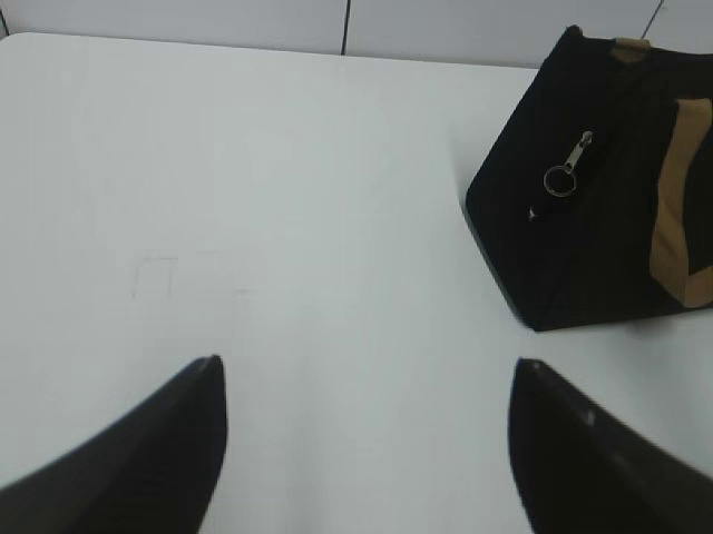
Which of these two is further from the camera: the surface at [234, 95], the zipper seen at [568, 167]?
surface at [234, 95]
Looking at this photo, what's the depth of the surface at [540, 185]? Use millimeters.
351
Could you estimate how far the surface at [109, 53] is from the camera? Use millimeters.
534
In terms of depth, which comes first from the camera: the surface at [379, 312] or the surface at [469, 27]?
surface at [379, 312]
